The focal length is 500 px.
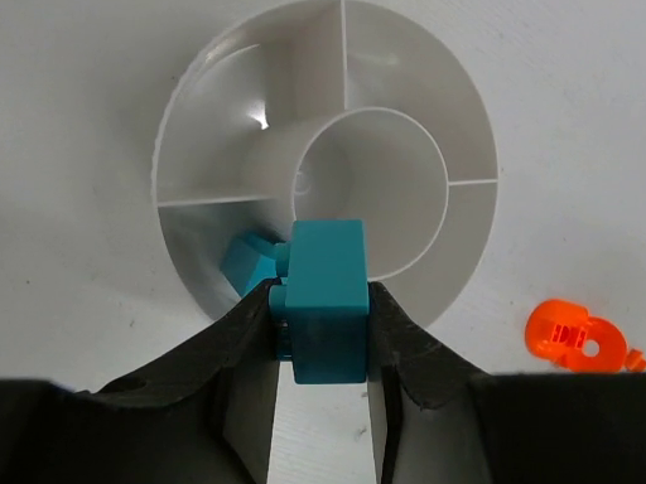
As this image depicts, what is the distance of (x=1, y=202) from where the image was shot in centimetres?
24.0

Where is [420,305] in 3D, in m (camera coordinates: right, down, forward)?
(0.046, 0.030, 0.231)

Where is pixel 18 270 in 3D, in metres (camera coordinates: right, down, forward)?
(-0.150, 0.014, 0.247)

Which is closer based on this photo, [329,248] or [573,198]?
[329,248]

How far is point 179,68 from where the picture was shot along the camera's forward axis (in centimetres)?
25.7

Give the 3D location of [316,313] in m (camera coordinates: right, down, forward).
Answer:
(-0.002, 0.017, 0.122)

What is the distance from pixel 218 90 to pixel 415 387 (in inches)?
8.58

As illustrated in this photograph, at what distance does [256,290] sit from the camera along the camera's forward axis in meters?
0.135

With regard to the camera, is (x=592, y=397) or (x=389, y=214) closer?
(x=592, y=397)

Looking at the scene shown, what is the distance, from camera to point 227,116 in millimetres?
259

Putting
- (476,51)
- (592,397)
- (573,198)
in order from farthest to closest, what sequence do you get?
(573,198) > (476,51) > (592,397)

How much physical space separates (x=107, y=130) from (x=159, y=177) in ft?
0.298

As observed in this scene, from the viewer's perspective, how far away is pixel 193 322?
28.2 cm

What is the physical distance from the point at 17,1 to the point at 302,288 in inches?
8.25

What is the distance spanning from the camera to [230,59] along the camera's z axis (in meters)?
0.250

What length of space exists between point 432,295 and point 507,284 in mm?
149

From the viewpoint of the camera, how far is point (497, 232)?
0.344 m

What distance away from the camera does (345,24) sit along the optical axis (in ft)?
0.606

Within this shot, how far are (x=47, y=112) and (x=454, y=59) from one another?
0.192 metres

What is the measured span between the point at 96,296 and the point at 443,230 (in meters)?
0.183

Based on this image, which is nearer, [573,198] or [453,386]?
[453,386]

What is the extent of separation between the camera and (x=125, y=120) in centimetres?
25.2

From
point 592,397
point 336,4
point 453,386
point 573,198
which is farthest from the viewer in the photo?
point 573,198
